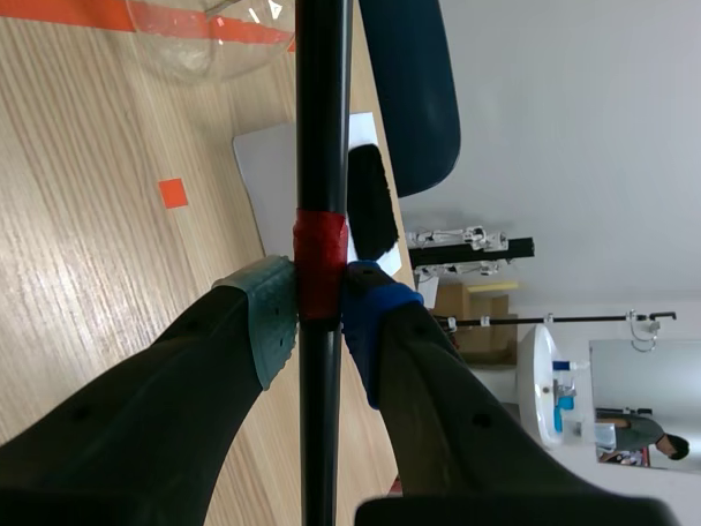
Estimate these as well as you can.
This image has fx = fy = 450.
The point at (672, 182) has a depth from the camera of 1.65 metres.
For the point at (585, 268) versus the point at (437, 147), closer to the camera is the point at (437, 147).
The camera sees the point at (497, 264) at a depth of 2.07 metres.
